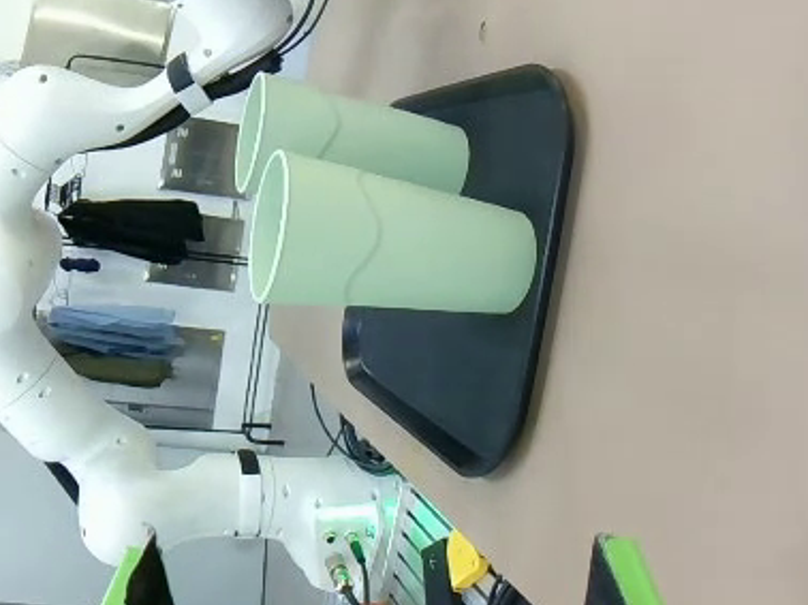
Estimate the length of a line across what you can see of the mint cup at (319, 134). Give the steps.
Physical span ≈ 16.7 cm
Edges: (238, 134), (464, 134)
Apparent span = 464 - 238 = 226 px
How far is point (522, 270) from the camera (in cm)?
45.1
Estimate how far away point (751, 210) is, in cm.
29.5
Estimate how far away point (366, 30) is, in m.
0.823
